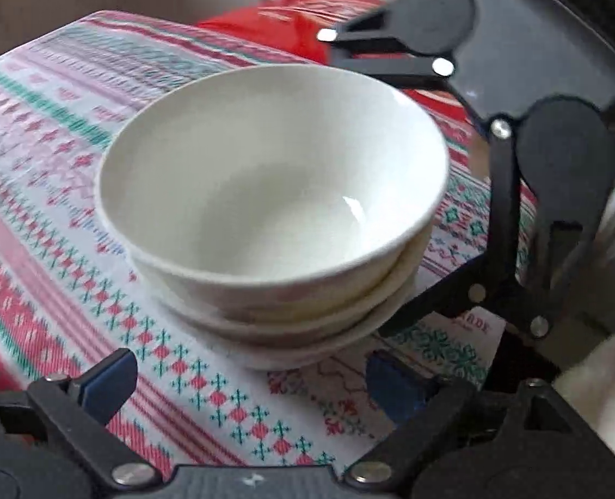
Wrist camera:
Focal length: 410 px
the spot at pixel column 47, row 87 camera depth - 31 cm.
the spot at pixel column 257, row 40 camera depth - 42 cm.
the spot at pixel column 358, row 418 camera depth - 16 cm.
the spot at pixel column 518, row 64 camera depth - 13 cm.
